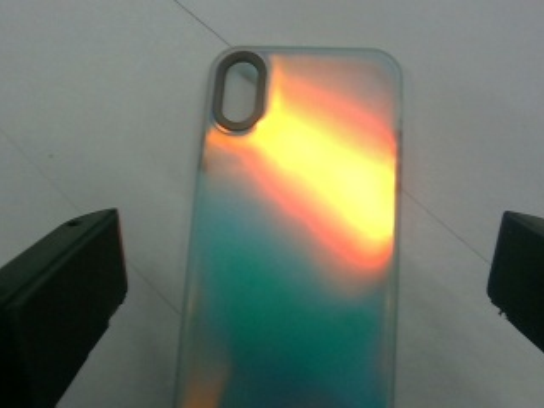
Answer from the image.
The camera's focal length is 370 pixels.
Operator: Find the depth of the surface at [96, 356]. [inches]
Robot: Depth: 5.5 inches.
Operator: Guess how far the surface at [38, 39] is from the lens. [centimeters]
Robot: About 16.1 centimeters.
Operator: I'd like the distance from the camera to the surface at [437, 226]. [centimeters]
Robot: It's 13.9 centimeters away.
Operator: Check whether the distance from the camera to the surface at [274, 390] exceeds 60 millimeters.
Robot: yes
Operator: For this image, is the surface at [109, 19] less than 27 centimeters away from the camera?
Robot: yes
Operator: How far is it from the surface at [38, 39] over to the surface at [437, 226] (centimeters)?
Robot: Around 18.5 centimeters, point to point.
